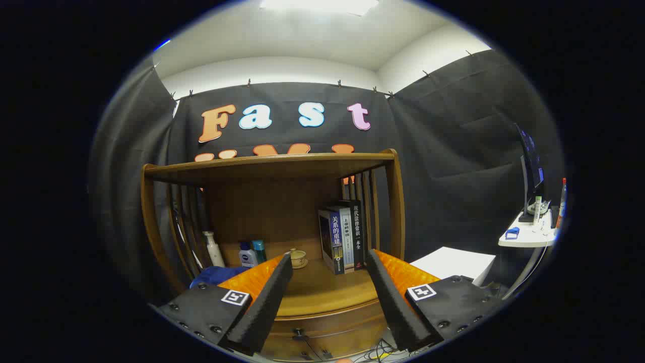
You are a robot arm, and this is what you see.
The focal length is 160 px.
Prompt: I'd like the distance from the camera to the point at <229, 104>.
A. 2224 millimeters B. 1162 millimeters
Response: B

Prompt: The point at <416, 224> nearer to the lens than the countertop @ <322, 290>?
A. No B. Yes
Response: A

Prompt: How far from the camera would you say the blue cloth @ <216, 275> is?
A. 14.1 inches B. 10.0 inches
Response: A

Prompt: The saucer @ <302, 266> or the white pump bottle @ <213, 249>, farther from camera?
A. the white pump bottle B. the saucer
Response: B

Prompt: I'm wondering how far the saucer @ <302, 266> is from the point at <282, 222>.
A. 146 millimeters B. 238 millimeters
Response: B

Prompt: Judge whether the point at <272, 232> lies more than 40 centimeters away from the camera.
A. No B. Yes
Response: B

